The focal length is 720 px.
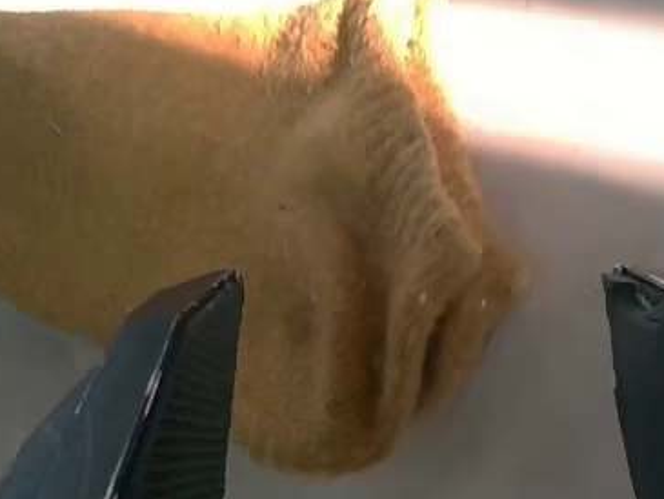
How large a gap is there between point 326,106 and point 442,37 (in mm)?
30

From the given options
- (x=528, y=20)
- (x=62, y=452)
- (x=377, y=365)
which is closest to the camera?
(x=62, y=452)

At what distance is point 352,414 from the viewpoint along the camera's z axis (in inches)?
4.43

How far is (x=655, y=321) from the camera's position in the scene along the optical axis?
85 millimetres

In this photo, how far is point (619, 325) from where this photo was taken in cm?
9.7

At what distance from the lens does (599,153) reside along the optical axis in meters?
0.131

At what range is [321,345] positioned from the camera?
0.378 ft

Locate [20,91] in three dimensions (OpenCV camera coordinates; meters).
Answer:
(-0.072, -0.037, 0.168)

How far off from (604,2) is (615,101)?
0.022m

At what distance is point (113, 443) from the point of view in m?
0.065

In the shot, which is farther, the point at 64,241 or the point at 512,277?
the point at 64,241

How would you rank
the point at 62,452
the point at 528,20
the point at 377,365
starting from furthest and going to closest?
the point at 528,20, the point at 377,365, the point at 62,452

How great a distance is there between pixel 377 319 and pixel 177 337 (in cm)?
4.6

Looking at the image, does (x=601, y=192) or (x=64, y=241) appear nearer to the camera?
(x=601, y=192)

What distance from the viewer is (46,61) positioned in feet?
0.545

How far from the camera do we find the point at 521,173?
13.6 cm

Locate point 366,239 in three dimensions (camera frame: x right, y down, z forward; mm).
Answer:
(6, -2, 121)

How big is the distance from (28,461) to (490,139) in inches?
4.12

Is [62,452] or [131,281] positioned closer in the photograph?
[62,452]

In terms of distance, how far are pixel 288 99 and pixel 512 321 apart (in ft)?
0.215

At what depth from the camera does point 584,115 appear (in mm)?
134

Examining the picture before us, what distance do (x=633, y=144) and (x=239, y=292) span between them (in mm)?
78

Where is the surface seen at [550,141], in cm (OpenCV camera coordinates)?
(4.2, -2.1, 13.6)
